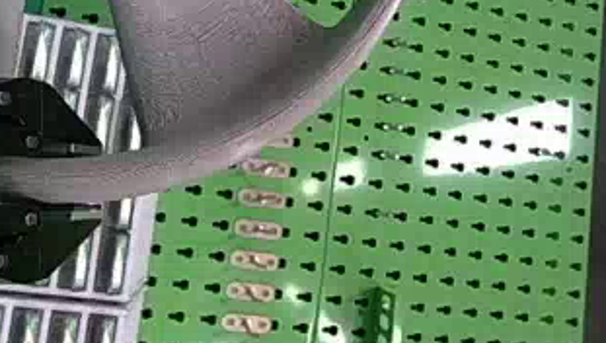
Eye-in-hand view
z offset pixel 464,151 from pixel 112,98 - 27 centimeters
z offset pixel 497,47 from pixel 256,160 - 11 centimeters
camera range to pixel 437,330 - 72 centimeters
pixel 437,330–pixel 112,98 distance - 62 centimeters
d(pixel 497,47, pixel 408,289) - 46 centimeters
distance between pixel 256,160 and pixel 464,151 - 37 centimeters
